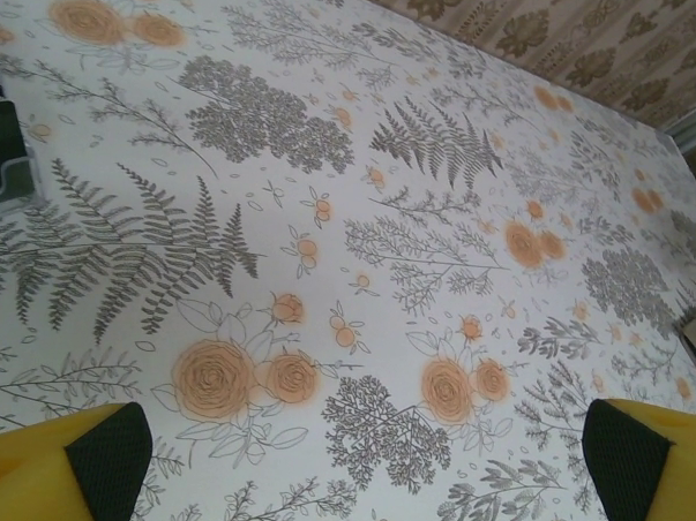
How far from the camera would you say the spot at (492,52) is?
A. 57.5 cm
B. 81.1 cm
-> A. 57.5 cm
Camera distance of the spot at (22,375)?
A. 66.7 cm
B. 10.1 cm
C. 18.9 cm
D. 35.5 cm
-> C. 18.9 cm
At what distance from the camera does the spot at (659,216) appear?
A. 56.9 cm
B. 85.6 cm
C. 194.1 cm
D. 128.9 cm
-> A. 56.9 cm
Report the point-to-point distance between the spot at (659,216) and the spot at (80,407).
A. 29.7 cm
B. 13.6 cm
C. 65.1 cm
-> C. 65.1 cm
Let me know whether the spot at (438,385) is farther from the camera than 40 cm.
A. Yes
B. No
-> B. No
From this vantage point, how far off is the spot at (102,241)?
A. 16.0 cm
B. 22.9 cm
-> B. 22.9 cm
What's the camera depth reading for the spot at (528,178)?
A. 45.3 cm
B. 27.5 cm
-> A. 45.3 cm
